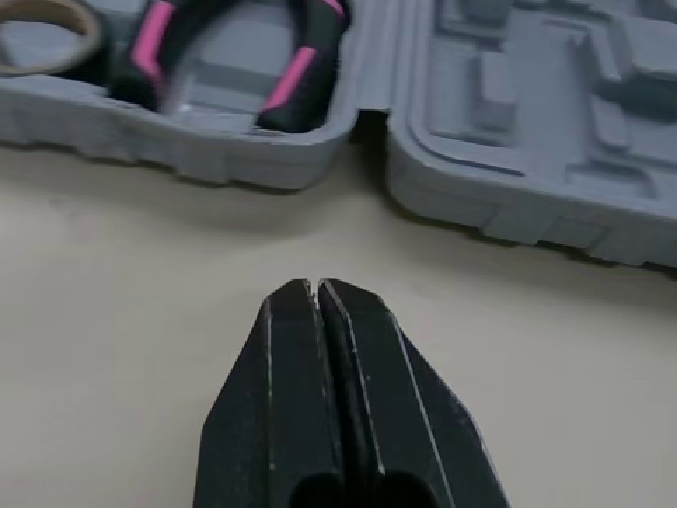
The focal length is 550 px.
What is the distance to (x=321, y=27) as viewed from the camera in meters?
0.151

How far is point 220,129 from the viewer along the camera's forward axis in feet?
0.402

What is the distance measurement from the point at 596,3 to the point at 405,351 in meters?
0.163

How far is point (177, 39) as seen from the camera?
5.61 inches

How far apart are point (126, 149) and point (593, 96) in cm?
12.4

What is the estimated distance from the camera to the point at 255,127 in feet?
0.411

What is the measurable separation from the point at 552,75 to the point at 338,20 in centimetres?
6.2

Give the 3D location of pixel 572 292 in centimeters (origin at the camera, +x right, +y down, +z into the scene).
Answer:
(5.3, 0.9, 12.8)

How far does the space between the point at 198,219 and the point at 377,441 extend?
0.080 metres

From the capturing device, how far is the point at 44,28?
0.139 metres

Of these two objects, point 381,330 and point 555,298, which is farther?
point 555,298

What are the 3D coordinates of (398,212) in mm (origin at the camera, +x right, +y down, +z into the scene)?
(14, -10, 135)

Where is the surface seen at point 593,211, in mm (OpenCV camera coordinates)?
(56, -9, 126)

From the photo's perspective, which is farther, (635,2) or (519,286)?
(635,2)

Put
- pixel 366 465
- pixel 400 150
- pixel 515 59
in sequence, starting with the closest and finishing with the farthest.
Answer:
pixel 366 465 → pixel 400 150 → pixel 515 59

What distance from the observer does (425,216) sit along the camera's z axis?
13.2cm

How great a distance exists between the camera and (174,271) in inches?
4.46

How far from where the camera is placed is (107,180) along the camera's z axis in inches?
4.89

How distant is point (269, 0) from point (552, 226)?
0.104m

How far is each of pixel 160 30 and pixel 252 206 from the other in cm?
5.3

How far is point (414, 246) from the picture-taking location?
0.422 feet

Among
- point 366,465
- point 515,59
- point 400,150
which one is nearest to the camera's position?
point 366,465
